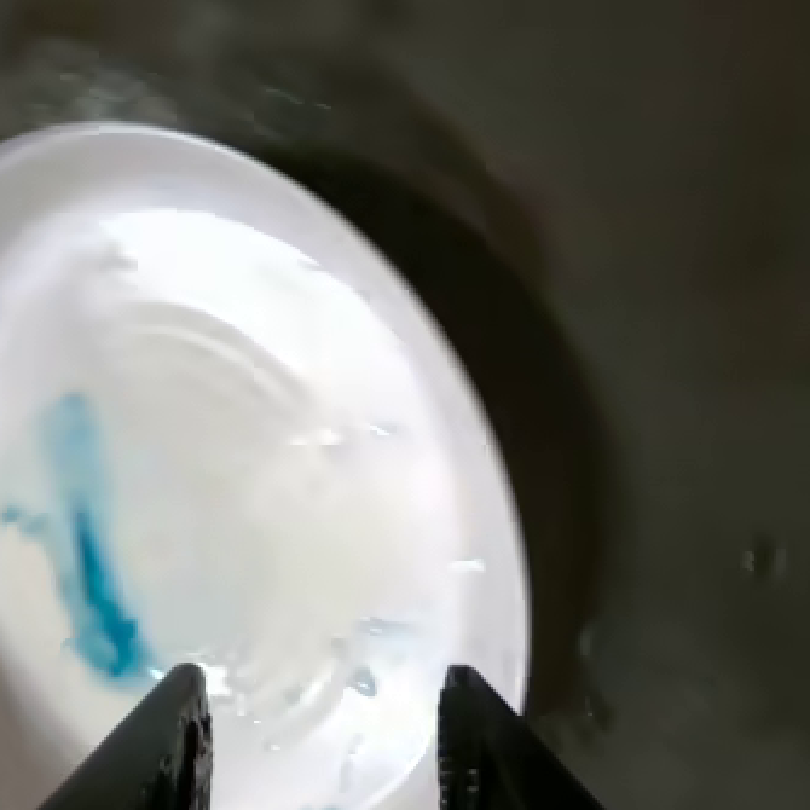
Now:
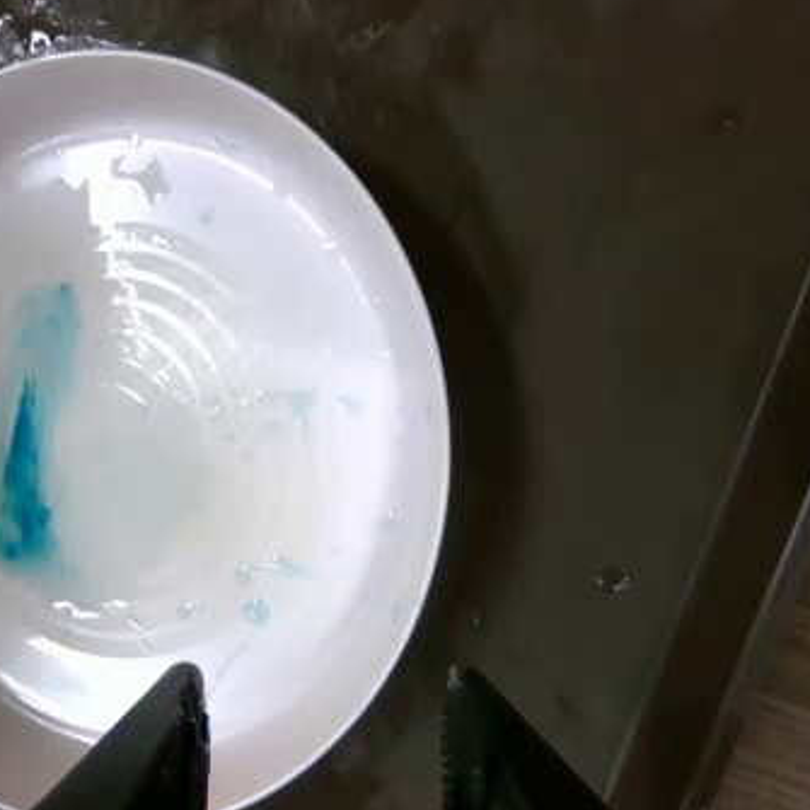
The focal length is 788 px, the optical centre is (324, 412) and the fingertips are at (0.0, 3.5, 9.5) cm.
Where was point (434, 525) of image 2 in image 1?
[512, 548]
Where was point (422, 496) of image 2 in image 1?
[493, 520]
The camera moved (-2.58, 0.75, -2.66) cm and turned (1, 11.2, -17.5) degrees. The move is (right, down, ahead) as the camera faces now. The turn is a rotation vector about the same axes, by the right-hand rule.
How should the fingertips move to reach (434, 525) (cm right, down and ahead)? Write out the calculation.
Same point in image 1: (512, 548)
Lens distortion: small
With the camera's turn undone = (512, 548) rotated by (-1, -11.2, 17.5) degrees = (307, 585)
Disparity in x = 307 - 434 = -127 px
Pixels from centre = 307 - 324 = -17 px
Depth = (focal length × move right - pixels from centre × move ahead) / disparity = (788 × (-2.58) - (-17) × (-2.66)) / (-127) = (-2033.04 - 45.22) / (-127) = -2078.26 / (-127) = 16.4 cm
Right of the camera = (x - centre x) × depth / focal length = (434 - 324) × 16.4 / 788 = 2.3 cm
Down from the camera = (y - centre y) × depth / focal length = (525 - 412) × 16.4 / 788 = 2.4 cm
From the fingertips = (right, down, depth) - fingertips = (2.3, 2.4, 16.4) - (0.0, 3.5, 9.5) = (2.3, -1.1, 6.9) cm
Would closing now pinch that exact spot? no
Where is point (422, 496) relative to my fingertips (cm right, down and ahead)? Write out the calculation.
Same point in image 1: (493, 520)
Lens distortion: small
With the camera's turn undone = (493, 520) rotated by (-1, -11.2, 17.5) degrees = (298, 554)
Disparity in x = 298 - 422 = -124 px
Pixels from centre = 298 - 324 = -26 px
Depth = (focal length × move right - pixels from centre × move ahead) / disparity = (788 × (-2.58) - (-26) × (-2.66)) / (-124) = (-2033.04 - 69.16) / (-124) = -2102.2 / (-124) = 17.0 cm
Right of the camera = (x - centre x) × depth / focal length = (422 - 324) × 17.0 / 788 = 2.1 cm
Down from the camera = (y - centre y) × depth / focal length = (496 - 412) × 17.0 / 788 = 1.8 cm
From the fingertips = (right, down, depth) - fingertips = (2.1, 1.8, 17.0) - (0.0, 3.5, 9.5) = (2.1, -1.7, 7.5) cm
Would closing now pinch that exact spot? no
